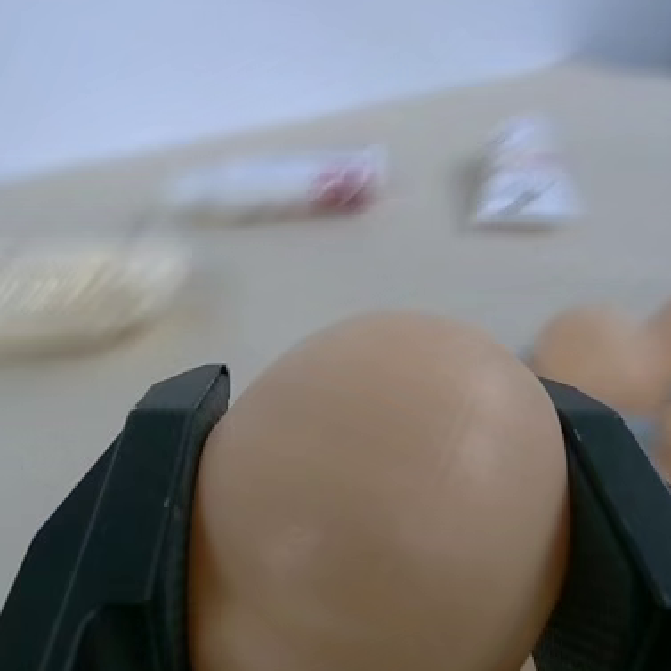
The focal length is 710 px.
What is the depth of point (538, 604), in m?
0.069
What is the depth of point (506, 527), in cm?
6.6
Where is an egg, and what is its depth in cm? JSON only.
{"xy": [379, 513], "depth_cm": 6.4}
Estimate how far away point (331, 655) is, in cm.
6.2
